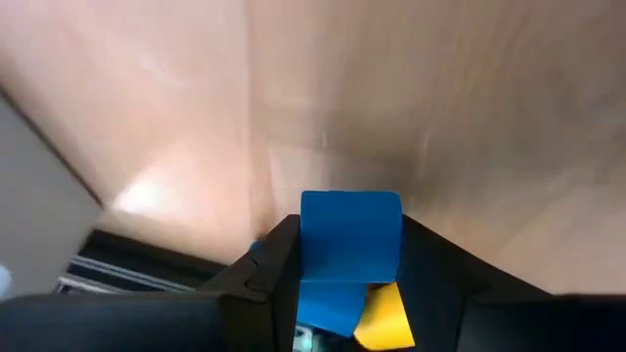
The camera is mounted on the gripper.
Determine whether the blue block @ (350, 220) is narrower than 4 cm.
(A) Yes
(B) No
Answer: A
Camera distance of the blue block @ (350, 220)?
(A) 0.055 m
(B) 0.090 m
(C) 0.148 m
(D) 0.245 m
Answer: B
